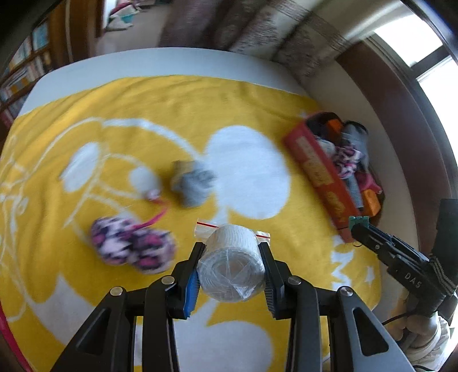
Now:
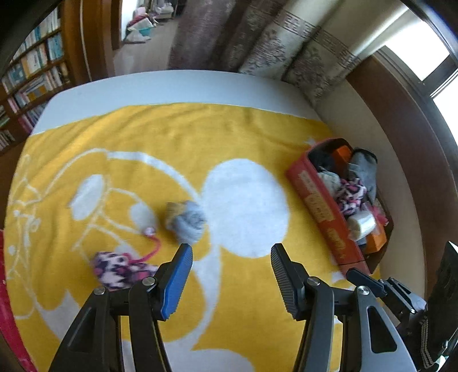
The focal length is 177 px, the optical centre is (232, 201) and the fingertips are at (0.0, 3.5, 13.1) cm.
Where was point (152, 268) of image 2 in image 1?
[160, 232]
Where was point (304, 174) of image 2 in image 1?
[302, 140]
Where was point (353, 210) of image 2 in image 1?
[350, 174]
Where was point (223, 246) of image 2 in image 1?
[231, 207]
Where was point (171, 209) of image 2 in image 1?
[177, 168]
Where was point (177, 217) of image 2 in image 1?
[184, 175]
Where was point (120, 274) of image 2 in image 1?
[124, 239]
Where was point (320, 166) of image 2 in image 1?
[315, 135]
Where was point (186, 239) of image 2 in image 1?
[194, 199]
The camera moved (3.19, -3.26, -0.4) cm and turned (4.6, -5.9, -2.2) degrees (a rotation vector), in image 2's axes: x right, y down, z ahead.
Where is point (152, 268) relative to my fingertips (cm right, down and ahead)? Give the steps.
In image 1: (160, 232)
Lens distortion: too large to triangulate
Estimated depth ~ 16.5 cm
Right of the camera ~ -8.5 cm
Down from the camera ~ 7.2 cm
From the fingertips = (right, down, depth) - fingertips = (-8.5, 7.2, 16.5) - (0.0, 3.5, 13.1) = (-8.5, 3.7, 3.4) cm
Between the fingers? no
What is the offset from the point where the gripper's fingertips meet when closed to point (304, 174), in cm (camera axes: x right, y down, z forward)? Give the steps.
In image 1: (302, 140)
Lens distortion: too large to triangulate
Estimated depth ~ 26.1 cm
Right of the camera ~ 11.5 cm
Down from the camera ~ -4.3 cm
From the fingertips = (right, down, depth) - fingertips = (11.5, -4.3, 26.1) - (0.0, 3.5, 13.1) = (11.5, -7.8, 13.0) cm
Between the fingers? no
